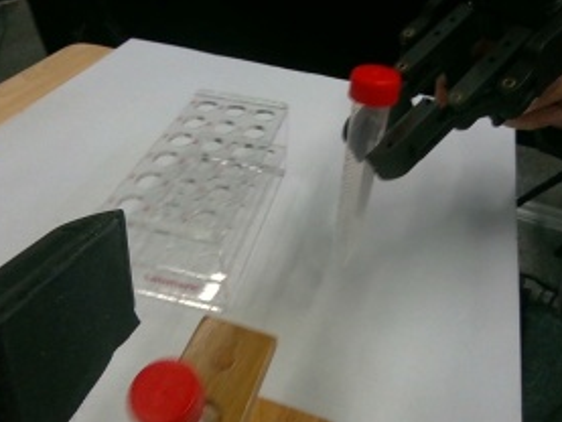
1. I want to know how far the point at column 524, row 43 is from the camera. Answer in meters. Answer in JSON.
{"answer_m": 0.188}
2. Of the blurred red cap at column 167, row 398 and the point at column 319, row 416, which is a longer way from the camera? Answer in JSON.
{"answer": "point at column 319, row 416"}
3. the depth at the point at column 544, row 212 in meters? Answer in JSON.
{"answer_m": 1.321}
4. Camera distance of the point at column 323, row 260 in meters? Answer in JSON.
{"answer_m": 0.334}
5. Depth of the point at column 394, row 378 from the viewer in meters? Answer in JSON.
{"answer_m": 0.266}
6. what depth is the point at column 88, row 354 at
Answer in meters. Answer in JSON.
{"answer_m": 0.074}
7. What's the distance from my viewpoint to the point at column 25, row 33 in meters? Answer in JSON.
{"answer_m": 2.041}
